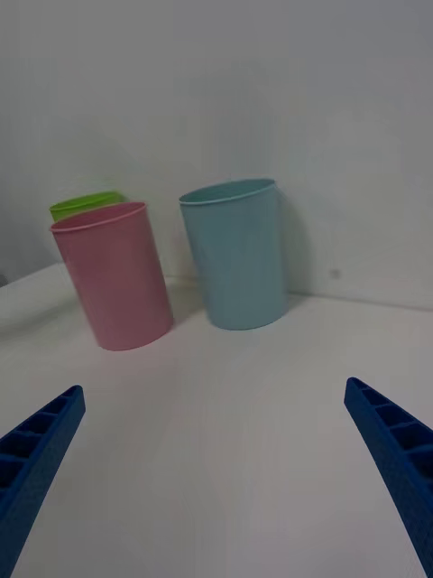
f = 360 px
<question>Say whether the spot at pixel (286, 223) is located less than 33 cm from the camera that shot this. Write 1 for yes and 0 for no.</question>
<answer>0</answer>
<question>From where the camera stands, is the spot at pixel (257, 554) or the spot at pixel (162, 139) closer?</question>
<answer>The spot at pixel (257, 554).</answer>
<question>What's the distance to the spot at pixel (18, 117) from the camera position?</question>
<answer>92.8 cm.</answer>
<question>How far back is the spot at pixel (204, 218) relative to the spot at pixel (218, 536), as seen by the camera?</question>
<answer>20.5 cm.</answer>
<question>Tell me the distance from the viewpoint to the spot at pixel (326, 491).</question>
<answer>30.0 cm.</answer>
